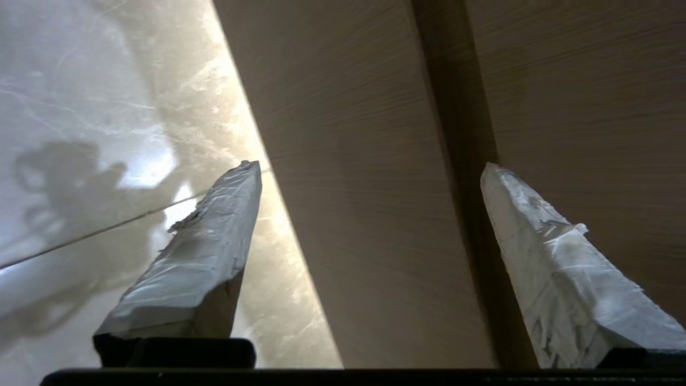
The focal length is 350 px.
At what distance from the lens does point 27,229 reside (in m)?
0.445

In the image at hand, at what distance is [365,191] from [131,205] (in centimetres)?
39.5

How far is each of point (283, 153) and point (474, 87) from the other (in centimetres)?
22.9

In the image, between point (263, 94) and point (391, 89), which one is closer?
point (391, 89)

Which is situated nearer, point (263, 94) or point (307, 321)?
point (263, 94)

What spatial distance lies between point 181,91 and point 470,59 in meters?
0.488

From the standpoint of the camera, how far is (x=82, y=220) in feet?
1.554

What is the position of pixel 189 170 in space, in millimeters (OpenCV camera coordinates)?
(-238, -39, 540)

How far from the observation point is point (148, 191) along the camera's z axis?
51.2cm

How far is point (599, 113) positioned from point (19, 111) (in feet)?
1.947

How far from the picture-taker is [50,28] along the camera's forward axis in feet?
1.482

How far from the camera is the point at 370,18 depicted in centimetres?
20.7

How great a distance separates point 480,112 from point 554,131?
0.121 ft

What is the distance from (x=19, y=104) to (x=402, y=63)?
0.501 meters

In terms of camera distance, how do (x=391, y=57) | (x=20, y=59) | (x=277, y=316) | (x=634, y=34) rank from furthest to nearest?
(x=277, y=316) → (x=20, y=59) → (x=391, y=57) → (x=634, y=34)

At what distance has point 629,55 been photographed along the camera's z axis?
118 millimetres

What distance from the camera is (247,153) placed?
23.18 inches

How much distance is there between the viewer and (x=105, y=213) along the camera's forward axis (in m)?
0.486

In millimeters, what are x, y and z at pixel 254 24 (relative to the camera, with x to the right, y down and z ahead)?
(-80, -152, 312)

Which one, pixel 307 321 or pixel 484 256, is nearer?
pixel 484 256

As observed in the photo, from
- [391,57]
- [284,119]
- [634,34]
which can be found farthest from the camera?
[284,119]

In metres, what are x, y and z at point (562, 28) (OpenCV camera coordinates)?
(0.082, -0.062, 0.130)

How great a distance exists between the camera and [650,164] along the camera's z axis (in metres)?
0.125
